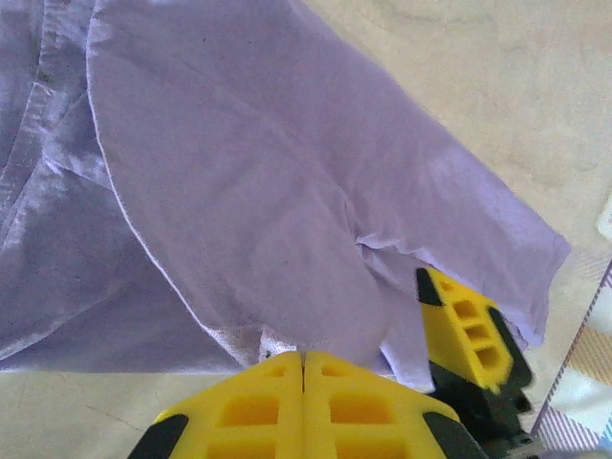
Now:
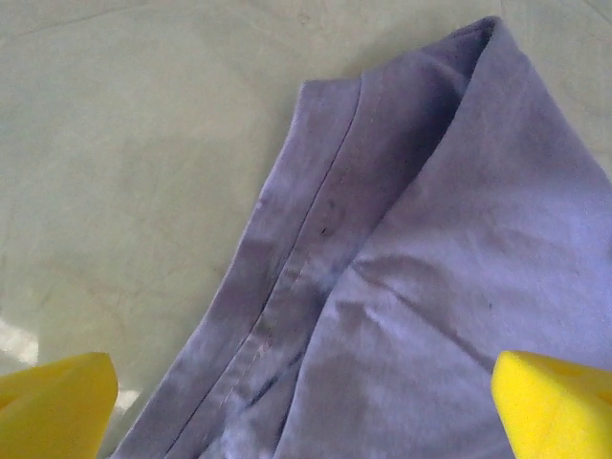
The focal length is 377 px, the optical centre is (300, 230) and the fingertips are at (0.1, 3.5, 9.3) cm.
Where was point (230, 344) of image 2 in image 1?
[21, 89]
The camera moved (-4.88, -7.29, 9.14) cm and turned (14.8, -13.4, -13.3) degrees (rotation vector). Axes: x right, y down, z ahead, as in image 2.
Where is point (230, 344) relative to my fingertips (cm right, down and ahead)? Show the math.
Match in image 1: (21, 89)
Lens distortion: small
Corrected for the turn = (21, 89) rotated by (-14.8, 13.4, 13.3) degrees = (173, 162)
Parallax in y = 162 − 344 = -182 px
Pixels from centre = 162 − 230 = -68 px
Depth = (focal length × move down − pixels from centre × move ahead) / parallax = (377 × (-7.29) − (-68) × 9.14) / (-182) = (-2748.33 − (-621.52)) / (-182) = -2126.81 / (-182) = 11.7 cm
Right of the camera = (x − centre x) × depth / focal length = (230 − 300) × 11.7 / 377 = -2.2 cm
Down from the camera = (y − centre y) × depth / focal length = (344 − 230) × 11.7 / 377 = 3.5 cm
From the fingertips = (right, down, depth) − fingertips = (-2.2, 3.5, 11.7) − (0.1, 3.5, 9.3) = (-2.3, 0.0, 2.4) cm
If I closed now, would that point be between the fingertips? no
